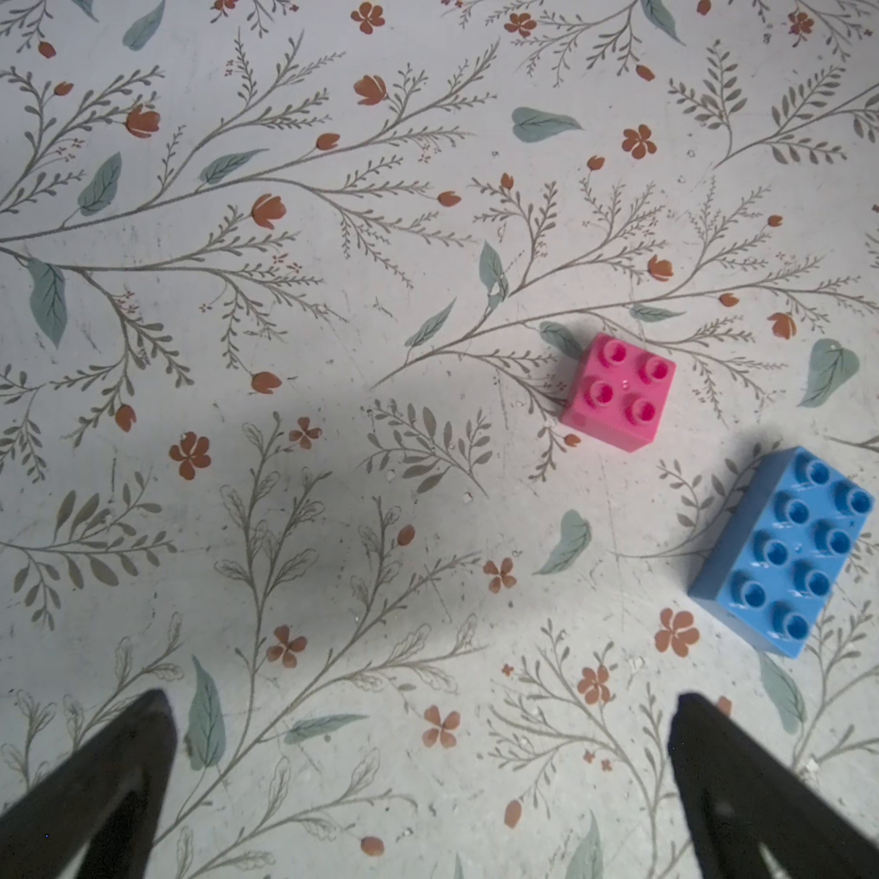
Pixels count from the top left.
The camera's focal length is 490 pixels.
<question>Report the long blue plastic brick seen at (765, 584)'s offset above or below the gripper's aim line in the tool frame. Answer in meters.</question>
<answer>down by 0.030</answer>
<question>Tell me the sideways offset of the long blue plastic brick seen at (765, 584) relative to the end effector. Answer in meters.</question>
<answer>right by 0.115</answer>
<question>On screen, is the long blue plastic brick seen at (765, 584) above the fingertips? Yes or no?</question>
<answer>yes</answer>
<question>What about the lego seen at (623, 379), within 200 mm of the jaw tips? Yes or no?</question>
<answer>yes</answer>
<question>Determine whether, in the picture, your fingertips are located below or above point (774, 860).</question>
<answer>above</answer>
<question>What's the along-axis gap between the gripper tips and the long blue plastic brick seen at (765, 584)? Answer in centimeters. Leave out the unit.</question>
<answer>6.8</answer>
